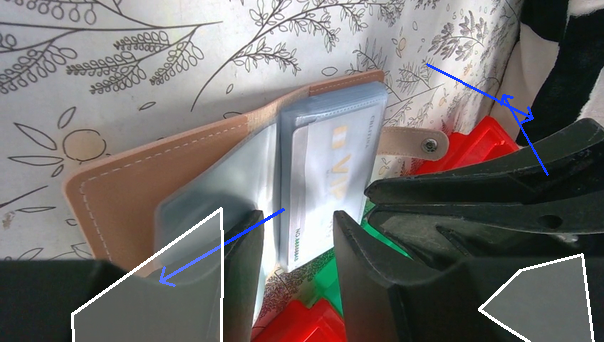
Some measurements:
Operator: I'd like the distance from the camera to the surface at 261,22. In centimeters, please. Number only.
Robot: 11.1
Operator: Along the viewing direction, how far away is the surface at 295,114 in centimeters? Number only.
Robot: 12.5
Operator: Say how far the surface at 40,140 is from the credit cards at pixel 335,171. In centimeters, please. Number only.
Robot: 11.2
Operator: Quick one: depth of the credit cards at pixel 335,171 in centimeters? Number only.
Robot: 15.2
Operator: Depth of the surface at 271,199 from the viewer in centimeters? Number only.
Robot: 14.8
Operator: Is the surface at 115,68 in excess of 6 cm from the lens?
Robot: Yes.
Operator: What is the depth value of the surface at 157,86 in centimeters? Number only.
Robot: 9.6
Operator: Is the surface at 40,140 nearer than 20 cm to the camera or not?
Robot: Yes.
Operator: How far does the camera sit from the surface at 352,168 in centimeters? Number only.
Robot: 15.9
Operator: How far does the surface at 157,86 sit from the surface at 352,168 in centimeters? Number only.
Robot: 9.9
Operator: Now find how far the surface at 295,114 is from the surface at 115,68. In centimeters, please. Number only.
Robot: 6.4
